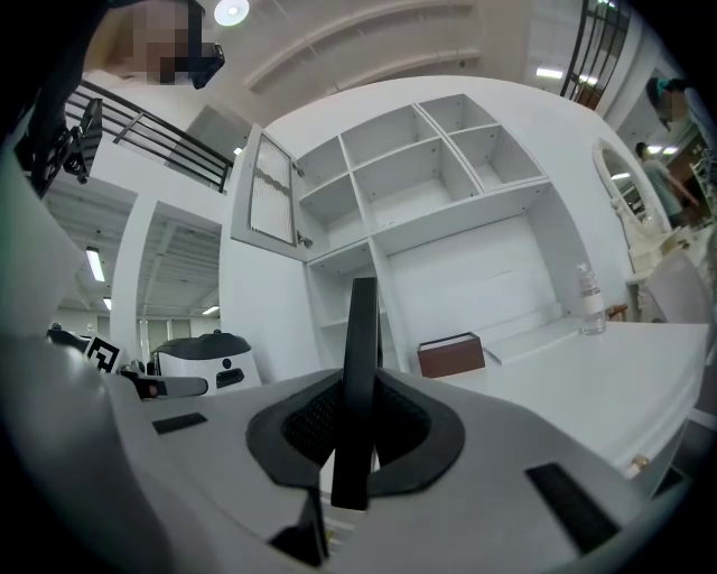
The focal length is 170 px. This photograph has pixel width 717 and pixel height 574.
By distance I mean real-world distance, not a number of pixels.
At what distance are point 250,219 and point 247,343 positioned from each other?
79.7cm

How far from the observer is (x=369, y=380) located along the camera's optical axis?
9.0 cm

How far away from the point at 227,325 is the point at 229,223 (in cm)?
107.5

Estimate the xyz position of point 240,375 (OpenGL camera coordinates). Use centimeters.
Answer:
(-64.9, -48.1, -73.5)

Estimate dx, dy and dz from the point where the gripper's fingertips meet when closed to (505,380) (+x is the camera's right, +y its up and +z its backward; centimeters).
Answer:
(36.4, -18.2, -20.3)

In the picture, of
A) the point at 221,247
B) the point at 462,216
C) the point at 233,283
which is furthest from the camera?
the point at 221,247

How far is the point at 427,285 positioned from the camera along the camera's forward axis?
0.701 meters

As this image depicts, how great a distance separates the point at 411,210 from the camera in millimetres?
768

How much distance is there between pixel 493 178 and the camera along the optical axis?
2.033 ft

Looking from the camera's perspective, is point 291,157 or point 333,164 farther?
point 333,164

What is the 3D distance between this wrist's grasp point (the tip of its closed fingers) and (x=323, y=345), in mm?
522

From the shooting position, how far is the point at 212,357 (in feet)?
2.080

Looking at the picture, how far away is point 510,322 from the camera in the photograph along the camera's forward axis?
21.72 inches

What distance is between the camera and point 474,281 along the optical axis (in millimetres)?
629

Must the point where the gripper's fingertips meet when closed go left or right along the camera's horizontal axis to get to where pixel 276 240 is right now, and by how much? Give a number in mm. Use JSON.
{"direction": "left", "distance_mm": 280}

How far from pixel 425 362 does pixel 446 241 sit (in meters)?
0.511

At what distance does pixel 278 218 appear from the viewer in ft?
1.860

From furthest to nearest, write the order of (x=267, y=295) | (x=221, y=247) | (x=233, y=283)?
(x=221, y=247), (x=233, y=283), (x=267, y=295)

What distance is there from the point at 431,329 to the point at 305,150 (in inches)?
62.70

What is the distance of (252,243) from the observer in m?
0.434

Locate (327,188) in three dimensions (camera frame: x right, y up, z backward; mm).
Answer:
(-150, 433, -691)

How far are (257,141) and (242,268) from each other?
102.8 centimetres

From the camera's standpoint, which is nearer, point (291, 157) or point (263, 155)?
point (263, 155)

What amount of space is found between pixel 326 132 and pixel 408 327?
1570mm

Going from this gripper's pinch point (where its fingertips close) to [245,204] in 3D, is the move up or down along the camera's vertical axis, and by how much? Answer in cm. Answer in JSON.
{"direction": "up", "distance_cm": 30.3}

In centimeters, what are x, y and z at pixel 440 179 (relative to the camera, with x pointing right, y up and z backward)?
(39.8, 52.8, -72.1)

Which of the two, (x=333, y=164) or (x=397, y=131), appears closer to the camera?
(x=397, y=131)
